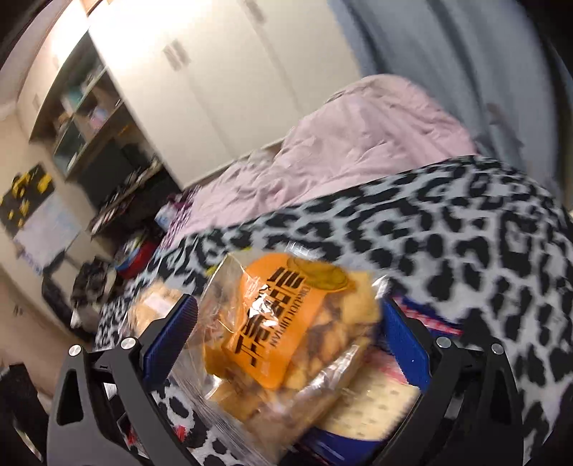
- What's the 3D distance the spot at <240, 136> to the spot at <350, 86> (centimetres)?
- 65.1 cm
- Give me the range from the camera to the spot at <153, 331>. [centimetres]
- 7.3 cm
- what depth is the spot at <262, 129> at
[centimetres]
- 111.2 cm
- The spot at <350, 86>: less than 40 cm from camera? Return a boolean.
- false
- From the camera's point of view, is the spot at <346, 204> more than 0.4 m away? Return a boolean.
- false
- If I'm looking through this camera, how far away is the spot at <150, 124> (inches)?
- 41.3 in
